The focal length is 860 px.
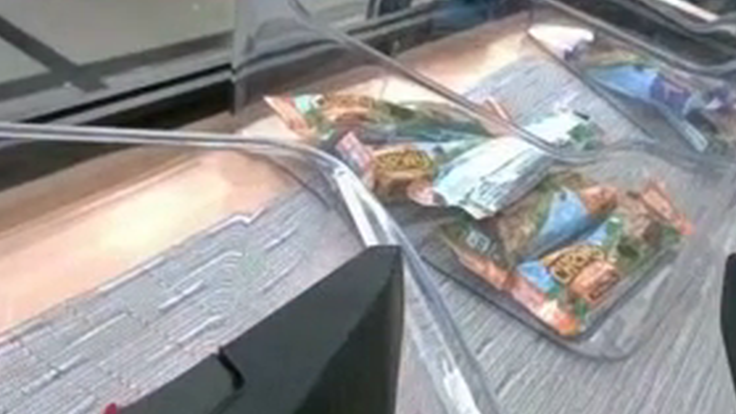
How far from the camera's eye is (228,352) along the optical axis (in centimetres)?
8.1

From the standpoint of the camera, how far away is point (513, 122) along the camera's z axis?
51.8 centimetres

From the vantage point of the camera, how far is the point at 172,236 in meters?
0.36

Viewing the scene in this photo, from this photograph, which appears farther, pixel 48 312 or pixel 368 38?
pixel 368 38

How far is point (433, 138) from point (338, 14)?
6.78 inches

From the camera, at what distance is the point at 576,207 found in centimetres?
41.3

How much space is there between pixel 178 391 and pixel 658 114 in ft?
1.82

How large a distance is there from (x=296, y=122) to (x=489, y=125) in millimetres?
113

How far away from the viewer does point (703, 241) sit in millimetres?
440

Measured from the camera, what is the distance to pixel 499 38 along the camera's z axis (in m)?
0.65

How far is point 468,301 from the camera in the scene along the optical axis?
0.36 m

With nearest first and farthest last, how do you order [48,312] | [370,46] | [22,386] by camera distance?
[22,386] → [48,312] → [370,46]

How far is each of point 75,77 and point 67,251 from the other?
206.1 cm

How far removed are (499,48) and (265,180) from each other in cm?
29.2

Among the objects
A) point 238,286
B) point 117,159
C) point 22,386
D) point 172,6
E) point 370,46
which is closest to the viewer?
point 22,386

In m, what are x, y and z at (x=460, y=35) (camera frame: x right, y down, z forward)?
(0.071, -0.130, 0.638)

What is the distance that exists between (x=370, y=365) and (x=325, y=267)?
0.27m

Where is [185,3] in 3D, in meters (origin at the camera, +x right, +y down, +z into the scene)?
(-0.577, -0.660, 2.841)

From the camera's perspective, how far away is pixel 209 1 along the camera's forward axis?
9.498 feet

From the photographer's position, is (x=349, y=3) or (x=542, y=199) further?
(x=349, y=3)

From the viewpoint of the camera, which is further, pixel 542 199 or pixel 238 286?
pixel 542 199

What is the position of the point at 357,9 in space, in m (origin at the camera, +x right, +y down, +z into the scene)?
(-0.006, -0.141, 0.608)

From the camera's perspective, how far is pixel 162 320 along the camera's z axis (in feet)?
1.04
